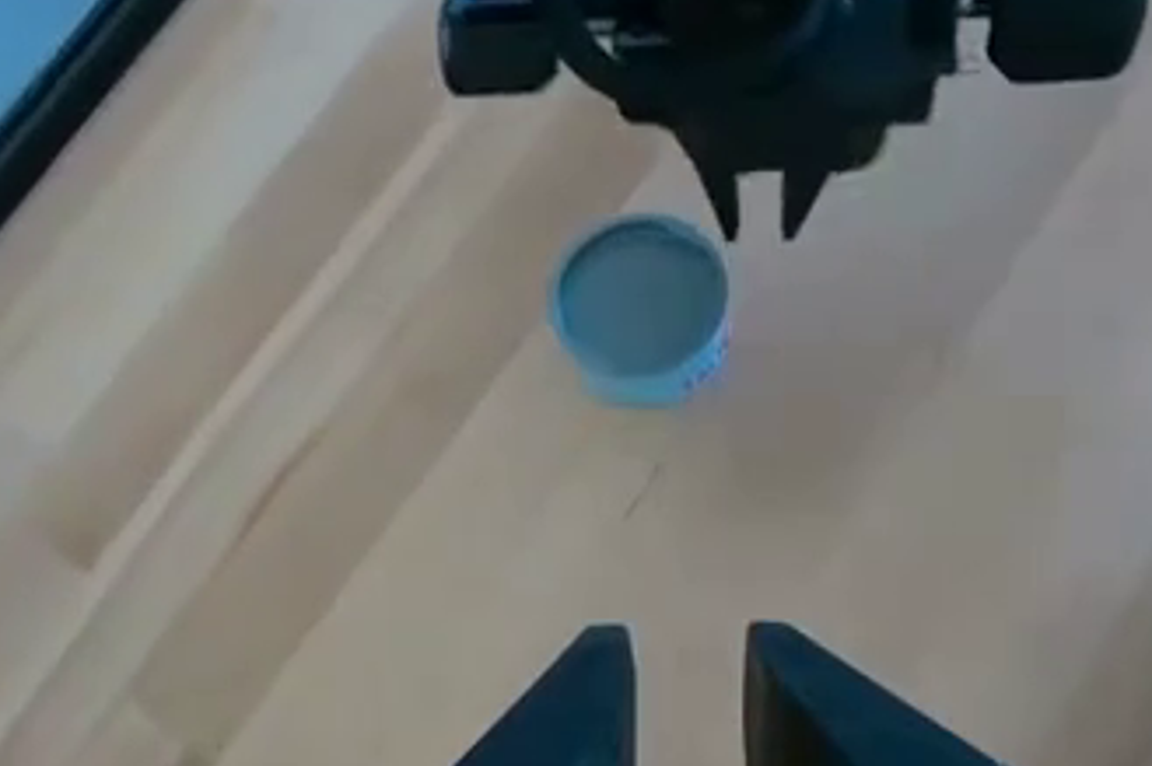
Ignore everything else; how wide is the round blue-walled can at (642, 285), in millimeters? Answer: Maybe 64 mm.
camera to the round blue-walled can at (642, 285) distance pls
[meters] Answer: About 0.418 m.
